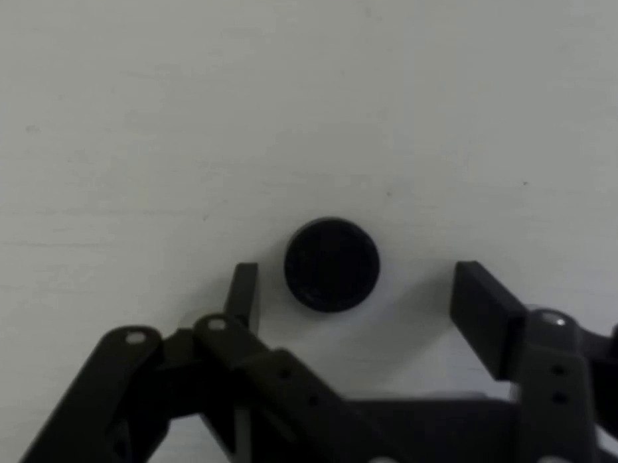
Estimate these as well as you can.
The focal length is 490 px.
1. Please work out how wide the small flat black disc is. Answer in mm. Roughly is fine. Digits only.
32
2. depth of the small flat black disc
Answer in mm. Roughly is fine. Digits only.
162
